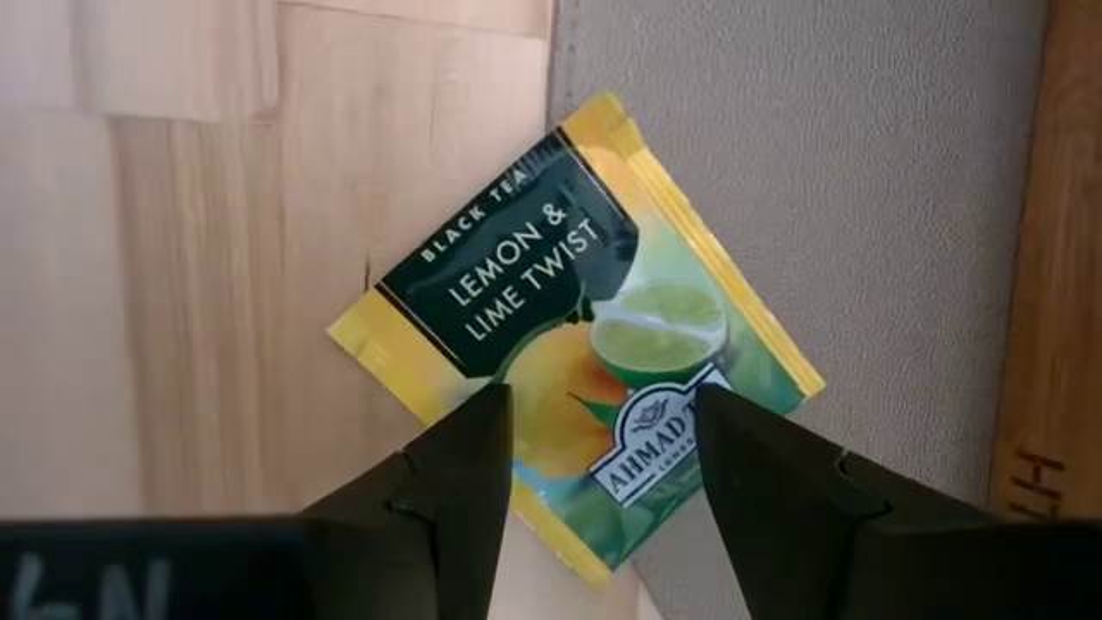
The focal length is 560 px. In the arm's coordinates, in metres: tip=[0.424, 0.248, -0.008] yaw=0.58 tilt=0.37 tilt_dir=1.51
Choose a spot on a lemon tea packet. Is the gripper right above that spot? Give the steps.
Lemon tea packet: pixel (572, 293)
Where the gripper would land: (607, 412)
Gap right in the image ≈ -0.009 m
Gap up in the image ≈ 0.024 m
Image right, in the arm's axes = (cos(yaw), sin(yaw)) = (cos(0.58), sin(0.58)) = (0.836, 0.548)
Image up, in the arm's axes = (-sin(yaw), cos(yaw)) = (-0.548, 0.836)
Move = gap right * image right + gap up * image up = -0.009 * (0.836, 0.548) + 0.024 * (-0.548, 0.836) = (-0.021, 0.015) m
Target = tip + move = (0.424, 0.248) + (-0.021, 0.015) = (0.403, 0.263) m
Distance to move = sqrt((-0.021)^2 + 0.015^2) = 0.026 m
Lined up (within 0.02 m)? 0.026 >= 0.02, so no
